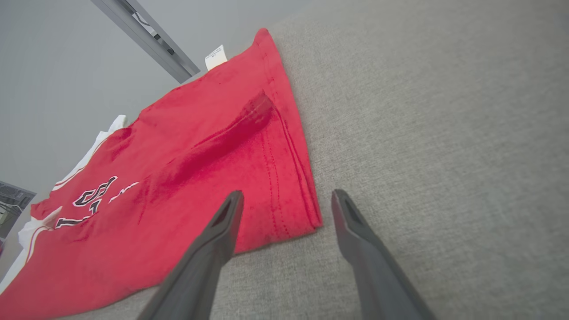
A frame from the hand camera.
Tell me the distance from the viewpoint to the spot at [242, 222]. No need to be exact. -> 0.12 m.
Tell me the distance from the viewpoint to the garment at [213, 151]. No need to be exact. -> 0.15 m.
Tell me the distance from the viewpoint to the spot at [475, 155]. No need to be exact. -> 0.09 m.
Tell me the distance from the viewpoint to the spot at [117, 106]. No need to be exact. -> 0.68 m.
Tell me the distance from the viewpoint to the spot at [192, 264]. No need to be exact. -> 0.07 m.
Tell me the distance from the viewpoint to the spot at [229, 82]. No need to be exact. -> 0.21 m.
